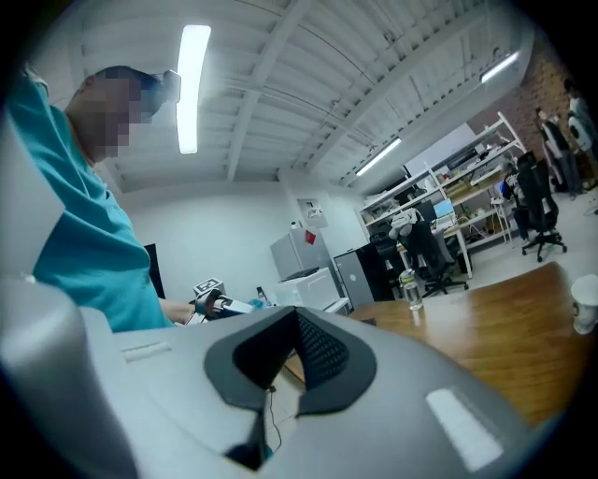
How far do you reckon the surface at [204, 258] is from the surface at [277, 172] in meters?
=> 2.15
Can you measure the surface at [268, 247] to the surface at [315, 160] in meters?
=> 2.04
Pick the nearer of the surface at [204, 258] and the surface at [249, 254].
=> surface at [204, 258]
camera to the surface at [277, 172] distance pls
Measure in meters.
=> 2.79
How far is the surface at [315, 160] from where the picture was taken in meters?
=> 2.76
